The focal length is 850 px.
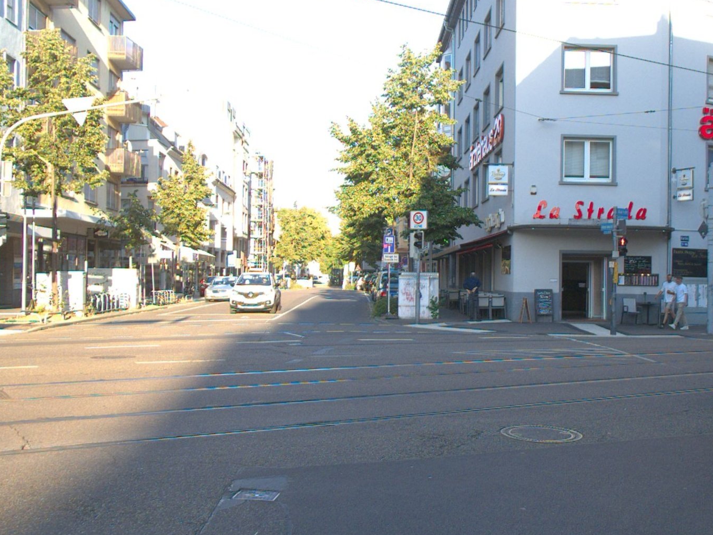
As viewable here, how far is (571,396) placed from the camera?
10.5m

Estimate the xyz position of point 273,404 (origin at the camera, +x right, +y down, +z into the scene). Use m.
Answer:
(-0.96, 1.52, 9.95)

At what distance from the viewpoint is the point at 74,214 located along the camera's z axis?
125 feet

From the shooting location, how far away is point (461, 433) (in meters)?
8.01

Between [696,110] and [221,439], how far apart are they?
27.3 meters

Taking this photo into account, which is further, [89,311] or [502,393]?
[89,311]

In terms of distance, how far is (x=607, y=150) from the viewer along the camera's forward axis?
100.0 ft

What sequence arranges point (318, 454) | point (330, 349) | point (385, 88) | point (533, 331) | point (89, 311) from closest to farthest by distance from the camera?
point (318, 454)
point (330, 349)
point (533, 331)
point (89, 311)
point (385, 88)

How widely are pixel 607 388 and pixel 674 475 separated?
17.0 ft

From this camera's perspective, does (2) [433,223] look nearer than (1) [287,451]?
No

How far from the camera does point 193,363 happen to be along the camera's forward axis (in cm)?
1445

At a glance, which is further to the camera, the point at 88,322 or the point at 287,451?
the point at 88,322

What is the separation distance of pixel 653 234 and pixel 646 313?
270 cm

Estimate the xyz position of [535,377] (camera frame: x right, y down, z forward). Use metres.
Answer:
(2.64, 1.56, 12.46)

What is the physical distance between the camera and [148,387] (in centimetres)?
1132

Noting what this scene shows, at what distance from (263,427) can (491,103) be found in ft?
96.7

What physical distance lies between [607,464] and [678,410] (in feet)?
10.8

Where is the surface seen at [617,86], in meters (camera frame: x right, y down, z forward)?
(9.34, -6.16, 29.88)

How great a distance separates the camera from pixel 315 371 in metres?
13.5

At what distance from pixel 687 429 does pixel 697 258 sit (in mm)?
24096

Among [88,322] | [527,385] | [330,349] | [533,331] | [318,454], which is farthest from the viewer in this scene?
[88,322]

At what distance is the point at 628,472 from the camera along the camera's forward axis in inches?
256

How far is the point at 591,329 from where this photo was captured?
27087 millimetres
